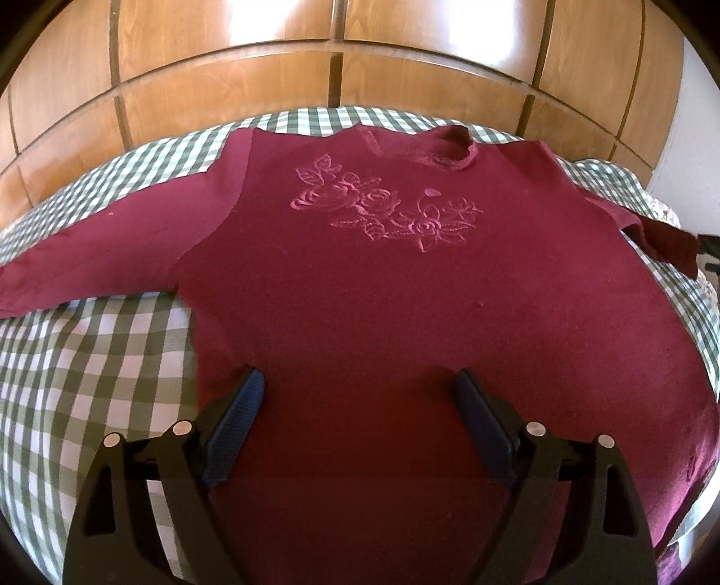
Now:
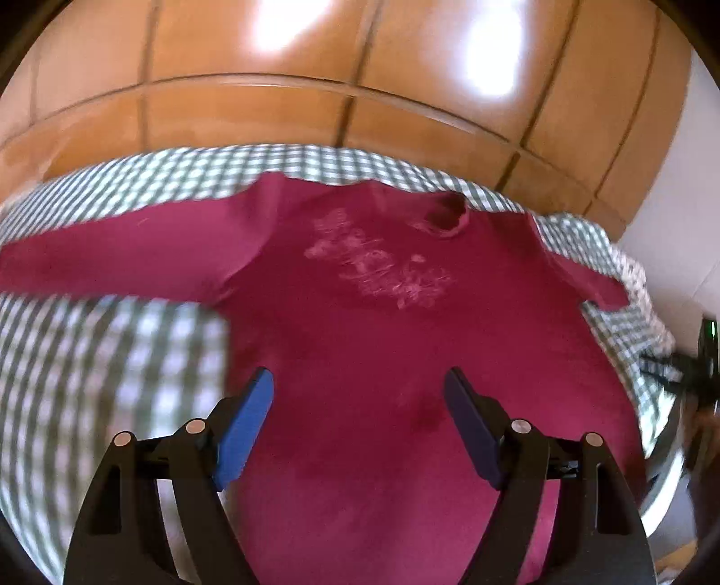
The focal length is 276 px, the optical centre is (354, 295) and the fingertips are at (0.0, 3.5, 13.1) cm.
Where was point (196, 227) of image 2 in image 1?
[167, 204]
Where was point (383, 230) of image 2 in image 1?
[380, 170]
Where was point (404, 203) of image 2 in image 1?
[403, 141]
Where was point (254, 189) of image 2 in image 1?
[225, 151]
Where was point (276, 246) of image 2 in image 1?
[251, 204]
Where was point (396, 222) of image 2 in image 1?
[395, 160]
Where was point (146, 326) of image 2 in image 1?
[108, 324]
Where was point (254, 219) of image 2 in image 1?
[225, 181]
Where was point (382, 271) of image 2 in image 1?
[387, 211]
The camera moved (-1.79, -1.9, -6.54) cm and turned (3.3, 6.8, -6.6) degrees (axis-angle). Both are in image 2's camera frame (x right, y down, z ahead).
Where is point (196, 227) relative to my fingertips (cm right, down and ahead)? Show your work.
In image 1: (167, 204)
Lens distortion: too large to triangulate
Depth by eye ≈ 23.0 cm
Right of the camera ≈ -15.4 cm
Down from the camera ≈ -6.7 cm
From the fingertips = (right, down, depth) - fingertips = (-15.4, -6.7, 23.0) - (0.0, 3.5, 13.1) = (-15.4, -10.2, 9.9) cm
Would closing now pinch that exact spot? no
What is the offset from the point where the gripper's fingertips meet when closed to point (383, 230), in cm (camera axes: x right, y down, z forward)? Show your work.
In image 1: (380, 170)
Lens distortion: too large to triangulate
Depth by eye ≈ 27.5 cm
Right of the camera ≈ 2.9 cm
Down from the camera ≈ -6.7 cm
From the fingertips = (right, down, depth) - fingertips = (2.9, -6.7, 27.5) - (0.0, 3.5, 13.1) = (2.9, -10.2, 14.4) cm
Would closing now pinch that exact spot? no
